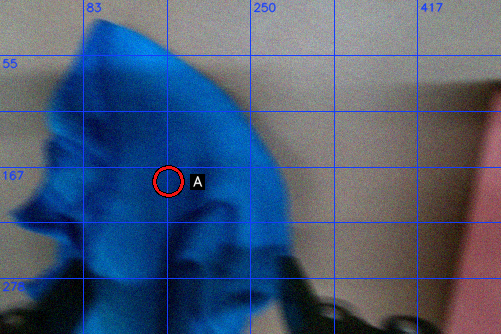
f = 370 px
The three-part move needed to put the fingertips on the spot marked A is zero centimetres to the left, four centimetres up and two centimetres back.
